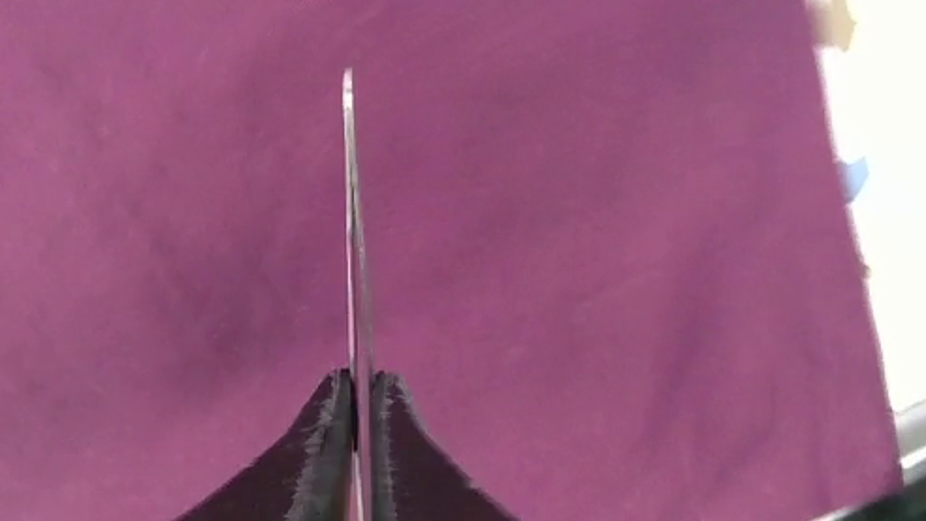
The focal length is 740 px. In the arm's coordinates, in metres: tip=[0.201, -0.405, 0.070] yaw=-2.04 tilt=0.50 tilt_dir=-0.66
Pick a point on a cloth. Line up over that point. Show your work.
Cloth: at (83, 17)
Where the gripper would land: (354, 284)
Offset right in the picture: about -0.062 m
Offset up in the picture: about 0.069 m
Picture right, in the arm's axes = (cos(yaw), sin(yaw)) = (cos(-2.04), sin(-2.04)) = (-0.452, -0.892)
Picture up, in the arm's axes = (-sin(yaw), cos(yaw)) = (0.892, -0.452)
Move = offset right * picture right + offset up * picture up = -0.062 * (-0.452, -0.892) + 0.069 * (0.892, -0.452) = (0.090, 0.024) m
New position = tip + move = (0.201, -0.405) + (0.090, 0.024) = (0.291, -0.381) m
Distance to move = sqrt(0.090^2 + 0.024^2) = 0.093 m
Lined up already (within 0.02 m)? 0.093 >= 0.02, so no
